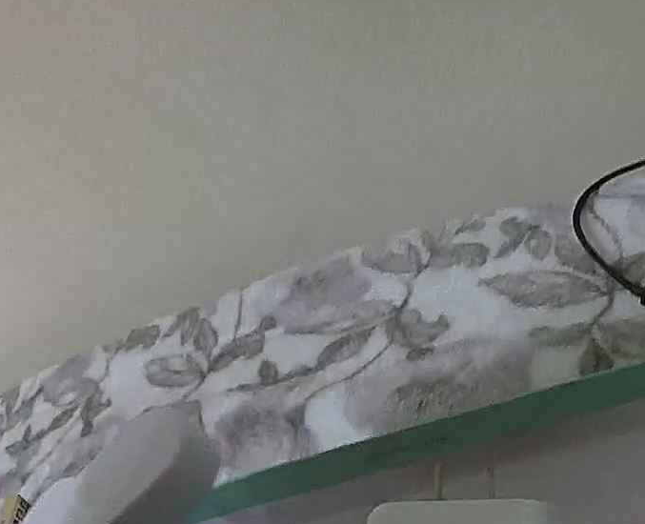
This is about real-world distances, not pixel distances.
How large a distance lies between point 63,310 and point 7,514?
20.2 centimetres

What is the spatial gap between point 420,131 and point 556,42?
9.8cm

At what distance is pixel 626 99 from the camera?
1.046 ft

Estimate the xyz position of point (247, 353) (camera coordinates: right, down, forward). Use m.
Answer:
(-0.041, 0.048, 0.313)

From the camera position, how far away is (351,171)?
0.371m

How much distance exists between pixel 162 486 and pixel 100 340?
30.8cm

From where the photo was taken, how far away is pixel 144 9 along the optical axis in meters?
0.330

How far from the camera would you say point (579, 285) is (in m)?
0.249

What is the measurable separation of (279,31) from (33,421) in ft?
0.986

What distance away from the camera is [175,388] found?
1.046 feet

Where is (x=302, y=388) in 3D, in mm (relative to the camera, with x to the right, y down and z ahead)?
(-9, 58, 267)

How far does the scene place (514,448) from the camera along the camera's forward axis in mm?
179

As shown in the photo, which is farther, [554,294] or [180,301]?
[180,301]

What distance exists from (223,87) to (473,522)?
313mm

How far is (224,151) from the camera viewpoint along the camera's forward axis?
374 millimetres

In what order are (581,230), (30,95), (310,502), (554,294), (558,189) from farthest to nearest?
(30,95) > (558,189) > (581,230) > (554,294) > (310,502)

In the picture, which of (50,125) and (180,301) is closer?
(50,125)

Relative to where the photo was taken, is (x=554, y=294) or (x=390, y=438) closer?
(x=390, y=438)

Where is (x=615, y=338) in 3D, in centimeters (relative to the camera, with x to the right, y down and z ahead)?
(11.6, 2.6, 21.2)

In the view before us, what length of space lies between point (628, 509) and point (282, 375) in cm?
17.7

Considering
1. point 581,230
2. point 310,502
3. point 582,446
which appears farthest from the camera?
point 581,230

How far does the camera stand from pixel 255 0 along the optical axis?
0.323m

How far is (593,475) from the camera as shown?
0.165 m
